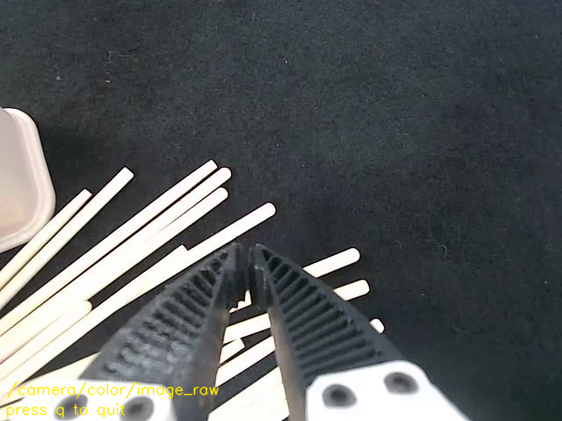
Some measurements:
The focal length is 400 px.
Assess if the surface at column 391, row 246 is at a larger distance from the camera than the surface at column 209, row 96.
no
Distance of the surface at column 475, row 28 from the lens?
19.1 cm
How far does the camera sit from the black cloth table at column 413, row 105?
18.5 cm
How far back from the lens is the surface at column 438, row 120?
18.2 cm
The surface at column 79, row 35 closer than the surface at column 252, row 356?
no
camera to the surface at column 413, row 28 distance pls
19.4 cm
